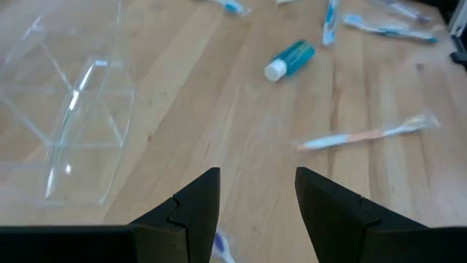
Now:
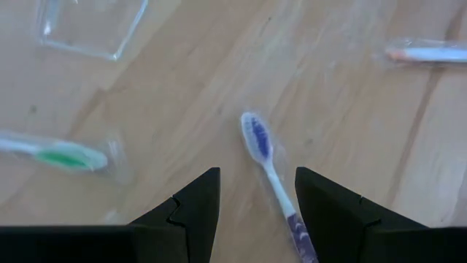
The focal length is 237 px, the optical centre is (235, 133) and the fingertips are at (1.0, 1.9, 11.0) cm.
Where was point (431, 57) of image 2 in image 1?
[326, 144]
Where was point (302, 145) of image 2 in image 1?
[249, 232]
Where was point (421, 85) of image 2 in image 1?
[324, 164]
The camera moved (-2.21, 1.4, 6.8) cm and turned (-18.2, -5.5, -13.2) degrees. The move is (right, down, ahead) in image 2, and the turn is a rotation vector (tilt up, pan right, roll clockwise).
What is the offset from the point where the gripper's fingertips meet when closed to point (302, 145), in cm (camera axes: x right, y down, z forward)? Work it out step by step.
Match in image 1: (249, 232)
Lens distortion: small
Without the rotation = (249, 232) rotated by (18.2, 5.5, 13.2) degrees = (257, 155)
Parallax in x = 257 - 302 = -45 px
Pixels from centre = 257 - 235 = 22 px
Depth = (focal length * move right - pixels from centre * move ahead) / parallax = (237 * (-2.21) - 22 * 6.8) / (-45) = (-523.77 - 149.6) / (-45) = -673.37 / (-45) = 15.0 cm
Right of the camera = (x - centre x) * depth / focal length = (302 - 235) * 15.0 / 237 = 4.2 cm
Down from the camera = (y - centre y) * depth / focal length = (145 - 133) * 15.0 / 237 = 0.8 cm
Offset = (right, down, depth) - fingertips = (4.2, 0.8, 15.0) - (1.0, 1.9, 11.0) = (3.2, -1.1, 4.0) cm
Between the fingers? no
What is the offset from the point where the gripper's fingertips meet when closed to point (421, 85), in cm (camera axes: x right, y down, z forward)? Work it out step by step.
Match in image 1: (324, 164)
Lens distortion: small
Without the rotation = (324, 164) rotated by (18.2, 5.5, 13.2) degrees = (349, 112)
Parallax in x = 349 - 421 = -72 px
Pixels from centre = 349 - 235 = 114 px
Depth = (focal length * move right - pixels from centre * move ahead) / parallax = (237 * (-2.21) - 114 * 6.8) / (-72) = (-523.77 - 775.2) / (-72) = -1298.97 / (-72) = 18.0 cm
Right of the camera: about 14.3 cm
Down from the camera: about -3.7 cm
Offset = (right, down, depth) - fingertips = (14.3, -3.7, 18.0) - (1.0, 1.9, 11.0) = (13.3, -5.6, 7.0) cm
Between the fingers? no
